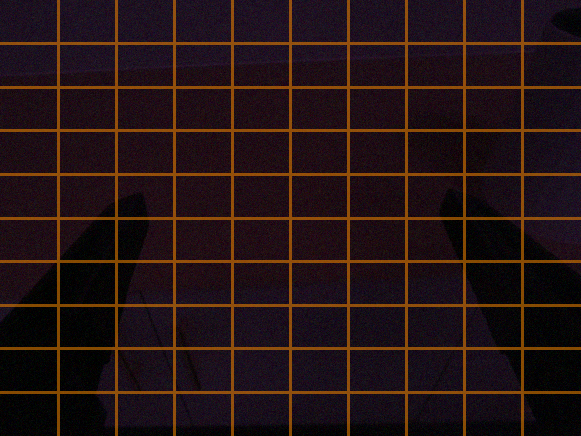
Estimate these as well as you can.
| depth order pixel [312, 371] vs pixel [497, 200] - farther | Pixel [312, 371]. |
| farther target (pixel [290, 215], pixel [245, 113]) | Pixel [245, 113]. |
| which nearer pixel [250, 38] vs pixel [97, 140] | Pixel [97, 140]. |
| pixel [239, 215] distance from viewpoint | 47.9 cm. |
